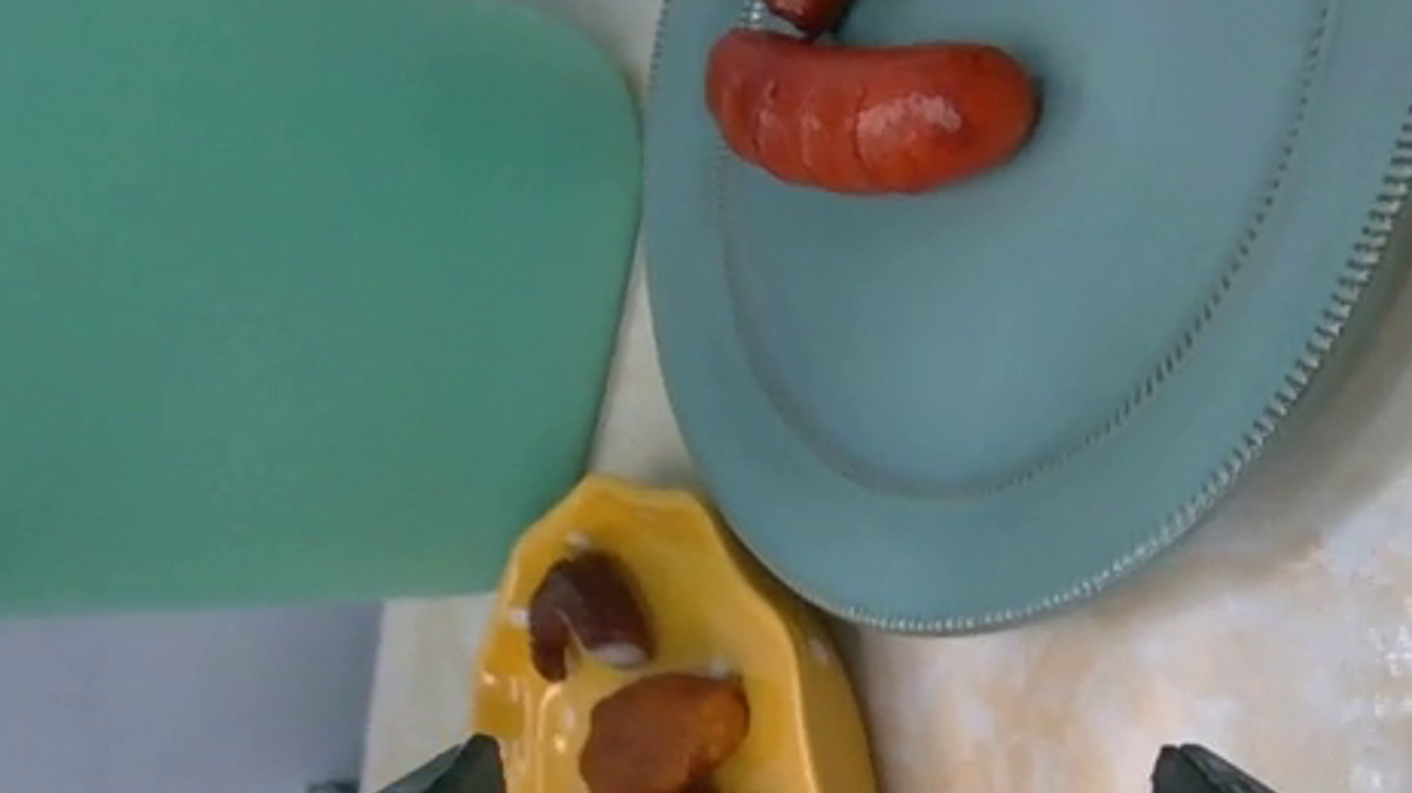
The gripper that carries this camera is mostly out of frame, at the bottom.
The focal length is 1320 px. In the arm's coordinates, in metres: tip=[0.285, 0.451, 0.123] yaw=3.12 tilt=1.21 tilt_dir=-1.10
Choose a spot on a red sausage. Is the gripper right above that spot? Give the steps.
Red sausage: at (867, 123)
Going straight down, the gripper lands at: (1326, 760)
Offset right in the image ≈ -0.068 m
Offset up in the image ≈ 0.120 m
Image right, in the arm's axes = (cos(yaw), sin(yaw)) = (cos(3.12), sin(3.12)) = (-1.000, 0.022)
Image up, in the arm's axes = (-sin(yaw), cos(yaw)) = (-0.022, -1.000)
Move = offset right × image right + offset up × image up = -0.068 × (-1.000, 0.022) + 0.120 × (-0.022, -1.000) = (0.065, -0.121) m
Goal = tip + move = (0.285, 0.451) + (0.065, -0.121) = (0.350, 0.330) m
Distance to move = √(0.065² + (-0.121)²) = 0.137 m
Lined up (within 0.02 m)? 0.137 ≥ 0.02, so no
